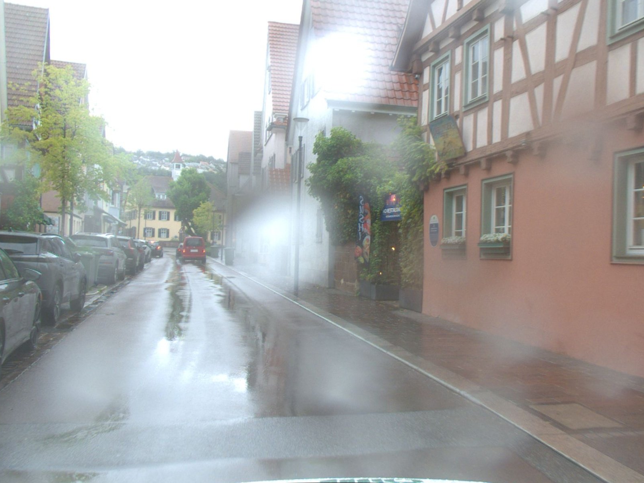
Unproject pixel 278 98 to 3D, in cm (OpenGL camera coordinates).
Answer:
(-248, 780, -3713)

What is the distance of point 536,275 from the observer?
31.4 feet

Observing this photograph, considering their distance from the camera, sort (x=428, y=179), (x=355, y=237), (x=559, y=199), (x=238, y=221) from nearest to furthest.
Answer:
1. (x=559, y=199)
2. (x=428, y=179)
3. (x=355, y=237)
4. (x=238, y=221)

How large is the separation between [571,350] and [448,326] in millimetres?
3019

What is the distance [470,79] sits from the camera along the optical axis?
11.7m

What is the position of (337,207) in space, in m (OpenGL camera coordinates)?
(0.45, 0.93, -18.98)

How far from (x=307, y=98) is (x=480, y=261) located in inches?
644

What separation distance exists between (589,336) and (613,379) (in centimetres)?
140

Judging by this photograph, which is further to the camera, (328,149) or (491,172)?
(328,149)

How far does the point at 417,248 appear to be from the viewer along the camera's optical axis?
14394 mm

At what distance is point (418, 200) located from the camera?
14419mm

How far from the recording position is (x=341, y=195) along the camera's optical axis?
18.5 metres

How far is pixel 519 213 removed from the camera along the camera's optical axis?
33.2 ft

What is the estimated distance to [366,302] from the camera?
1653cm

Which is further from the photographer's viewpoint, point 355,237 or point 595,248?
point 355,237

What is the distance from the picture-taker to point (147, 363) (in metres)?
8.07

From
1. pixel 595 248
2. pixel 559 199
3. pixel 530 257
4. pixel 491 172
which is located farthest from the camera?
pixel 491 172

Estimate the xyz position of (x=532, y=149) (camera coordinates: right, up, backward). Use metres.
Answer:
(3.22, 1.34, -9.85)

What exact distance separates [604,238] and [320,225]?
15.0 meters

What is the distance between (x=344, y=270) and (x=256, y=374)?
489 inches

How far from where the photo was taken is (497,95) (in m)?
10.7

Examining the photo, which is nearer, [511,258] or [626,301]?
[626,301]

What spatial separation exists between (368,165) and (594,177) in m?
9.77
